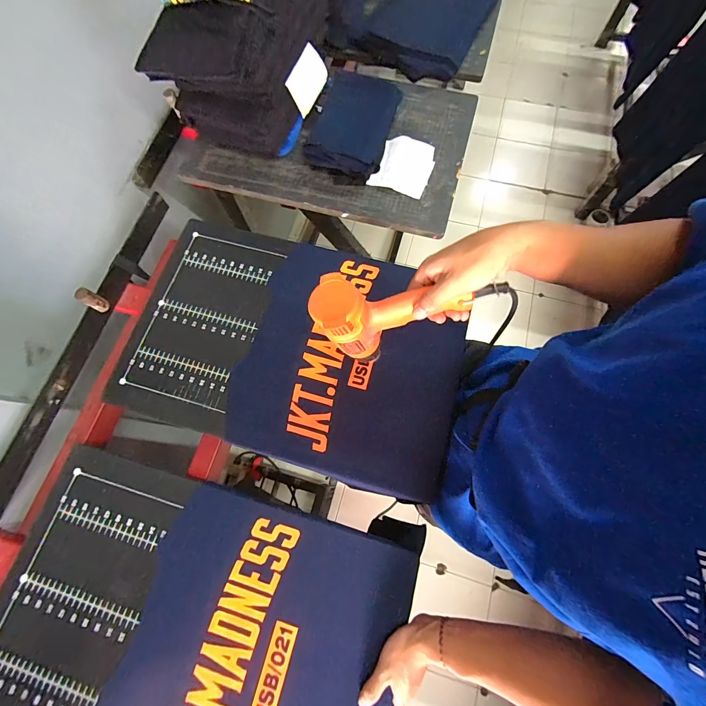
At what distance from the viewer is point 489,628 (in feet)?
1.342

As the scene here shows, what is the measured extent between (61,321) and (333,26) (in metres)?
0.933

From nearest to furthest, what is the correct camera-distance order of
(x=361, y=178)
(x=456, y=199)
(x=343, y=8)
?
(x=361, y=178) < (x=343, y=8) < (x=456, y=199)

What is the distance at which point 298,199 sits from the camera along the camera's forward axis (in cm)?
72.0

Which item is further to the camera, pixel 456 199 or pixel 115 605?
pixel 456 199

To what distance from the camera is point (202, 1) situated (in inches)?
20.62

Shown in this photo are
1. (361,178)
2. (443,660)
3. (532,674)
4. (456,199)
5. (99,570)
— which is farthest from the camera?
(456,199)

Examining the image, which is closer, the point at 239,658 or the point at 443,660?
the point at 443,660

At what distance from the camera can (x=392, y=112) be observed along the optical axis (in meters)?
0.776

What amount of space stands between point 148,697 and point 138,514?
24.0 cm

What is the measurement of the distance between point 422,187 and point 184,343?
58.1cm

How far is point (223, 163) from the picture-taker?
2.452ft

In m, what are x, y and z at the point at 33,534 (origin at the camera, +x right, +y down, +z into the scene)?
(-0.527, 0.298, 0.544)

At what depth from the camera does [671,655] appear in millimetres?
181

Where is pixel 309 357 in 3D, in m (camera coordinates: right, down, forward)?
(-0.079, 0.007, 0.596)

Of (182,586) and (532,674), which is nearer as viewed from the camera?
(532,674)

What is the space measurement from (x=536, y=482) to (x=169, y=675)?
571 mm

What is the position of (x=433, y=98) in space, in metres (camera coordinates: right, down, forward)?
(0.191, -0.601, 0.781)

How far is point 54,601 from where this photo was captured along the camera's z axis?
499 millimetres

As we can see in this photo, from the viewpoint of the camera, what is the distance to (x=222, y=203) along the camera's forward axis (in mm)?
1024

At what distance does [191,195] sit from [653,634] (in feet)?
3.885

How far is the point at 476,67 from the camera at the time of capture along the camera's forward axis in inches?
32.07

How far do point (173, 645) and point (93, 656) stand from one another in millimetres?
117
